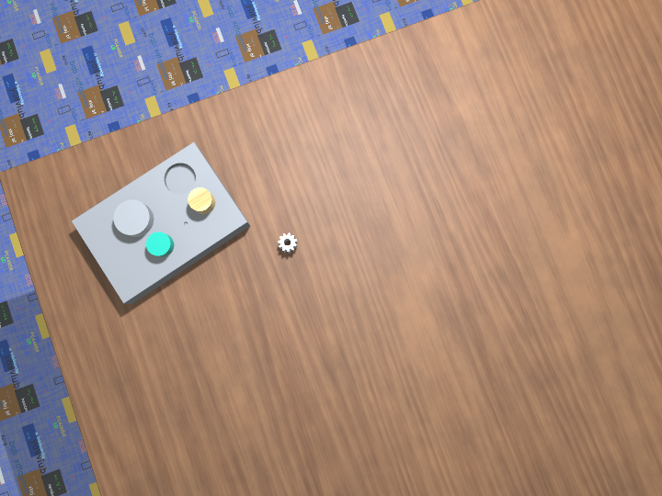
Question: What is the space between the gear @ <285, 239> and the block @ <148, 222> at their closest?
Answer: approximately 50 mm

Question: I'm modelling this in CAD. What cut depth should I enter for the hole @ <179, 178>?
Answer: approximately 11 mm

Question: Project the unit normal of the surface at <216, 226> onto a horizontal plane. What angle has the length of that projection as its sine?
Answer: approximately 0°

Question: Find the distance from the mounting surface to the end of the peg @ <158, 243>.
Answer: approximately 21 mm

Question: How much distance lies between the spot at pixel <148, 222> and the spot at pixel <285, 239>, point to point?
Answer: approximately 197 mm

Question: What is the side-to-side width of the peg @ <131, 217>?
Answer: approximately 51 mm

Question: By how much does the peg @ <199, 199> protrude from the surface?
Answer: approximately 27 mm

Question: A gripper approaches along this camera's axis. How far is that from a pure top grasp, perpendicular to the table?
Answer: approximately 6°

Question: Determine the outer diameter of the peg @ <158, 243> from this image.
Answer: approximately 35 mm

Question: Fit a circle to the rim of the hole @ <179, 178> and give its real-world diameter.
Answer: approximately 47 mm

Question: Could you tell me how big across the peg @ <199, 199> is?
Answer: approximately 34 mm

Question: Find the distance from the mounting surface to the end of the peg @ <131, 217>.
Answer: approximately 22 mm

